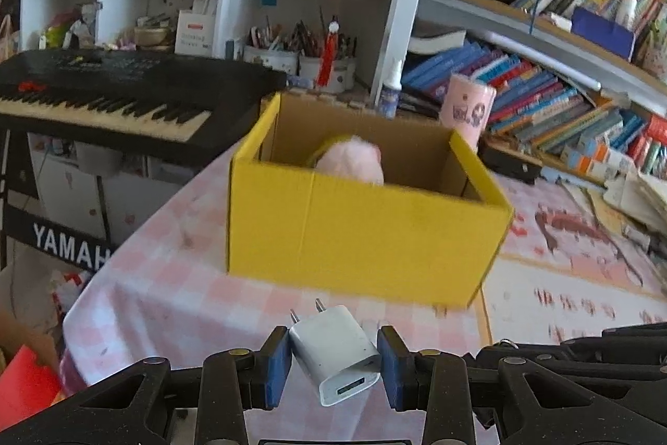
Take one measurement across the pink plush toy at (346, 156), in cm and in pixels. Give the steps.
Real size ≈ 5.7 cm
Opposite edges: (324, 152), (379, 163)
Apparent size = √((379 − 324)² + (163 − 152)²) = 56 px
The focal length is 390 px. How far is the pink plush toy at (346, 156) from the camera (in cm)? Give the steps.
Distance = focal length × real size ÷ apparent size = 390 × 5.7 ÷ 56 = 39.7 cm
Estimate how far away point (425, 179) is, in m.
0.512
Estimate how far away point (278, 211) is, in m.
0.309
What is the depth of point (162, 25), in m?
0.885
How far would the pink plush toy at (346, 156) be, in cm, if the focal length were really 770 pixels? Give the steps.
Distance = focal length × real size ÷ apparent size = 770 × 5.7 ÷ 56 = 78.4 cm
